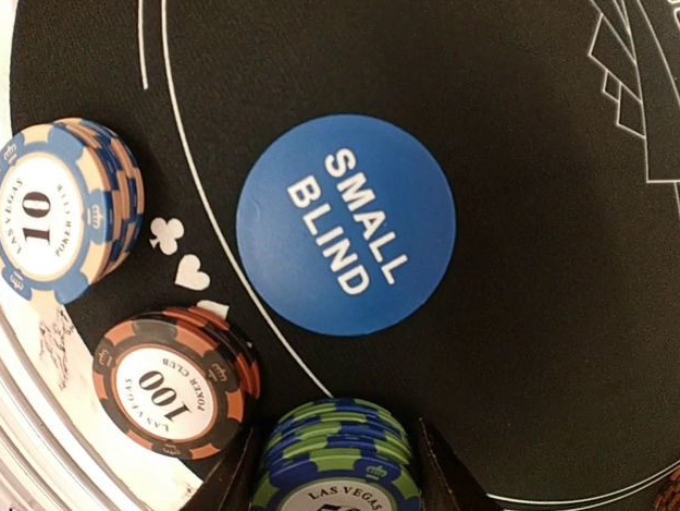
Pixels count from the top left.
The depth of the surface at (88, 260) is 6.4 centimetres.
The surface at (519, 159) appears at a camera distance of 8.3 centimetres.
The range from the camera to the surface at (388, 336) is 8.9 centimetres.
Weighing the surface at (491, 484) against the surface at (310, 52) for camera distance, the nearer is the surface at (310, 52).
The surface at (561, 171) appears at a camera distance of 8.5 centimetres.
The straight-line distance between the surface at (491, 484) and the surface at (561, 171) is 10.0 centimetres.
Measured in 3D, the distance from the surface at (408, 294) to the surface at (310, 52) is 5.9 centimetres.
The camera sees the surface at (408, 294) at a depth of 8.4 centimetres.
